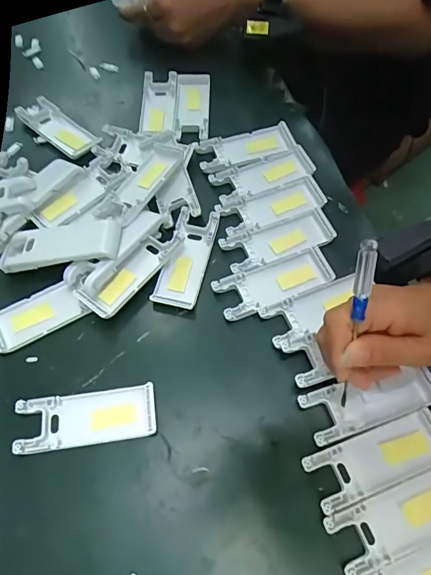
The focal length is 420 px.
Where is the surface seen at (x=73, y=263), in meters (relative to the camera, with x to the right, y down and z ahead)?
(-0.124, -0.020, 0.367)

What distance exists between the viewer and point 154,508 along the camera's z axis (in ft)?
0.996

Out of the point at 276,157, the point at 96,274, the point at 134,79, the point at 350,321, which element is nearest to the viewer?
the point at 350,321

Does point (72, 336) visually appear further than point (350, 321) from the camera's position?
Yes

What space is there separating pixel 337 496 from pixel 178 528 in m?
0.115

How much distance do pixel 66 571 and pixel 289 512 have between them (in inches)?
6.20

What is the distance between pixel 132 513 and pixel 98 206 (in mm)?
266

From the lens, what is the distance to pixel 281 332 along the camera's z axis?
0.361 metres

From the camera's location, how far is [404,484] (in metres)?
0.304

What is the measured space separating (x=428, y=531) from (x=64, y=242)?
1.174 feet

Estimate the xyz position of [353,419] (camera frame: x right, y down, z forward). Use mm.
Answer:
(107, 102, 326)

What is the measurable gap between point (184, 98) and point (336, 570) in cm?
48.2

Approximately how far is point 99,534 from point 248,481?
0.110 metres

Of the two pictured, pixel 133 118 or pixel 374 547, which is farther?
pixel 133 118

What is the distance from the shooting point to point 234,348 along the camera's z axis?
1.180ft

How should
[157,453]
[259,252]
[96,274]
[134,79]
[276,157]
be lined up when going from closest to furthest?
1. [157,453]
2. [96,274]
3. [259,252]
4. [276,157]
5. [134,79]

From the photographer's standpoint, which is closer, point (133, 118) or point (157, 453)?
point (157, 453)

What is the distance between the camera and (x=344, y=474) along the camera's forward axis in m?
0.310

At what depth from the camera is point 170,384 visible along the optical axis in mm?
348

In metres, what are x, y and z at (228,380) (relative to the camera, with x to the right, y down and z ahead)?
(0.010, 0.077, 0.349)

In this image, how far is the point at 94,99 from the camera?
512mm

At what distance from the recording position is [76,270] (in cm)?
36.9

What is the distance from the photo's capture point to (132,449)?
1.051ft
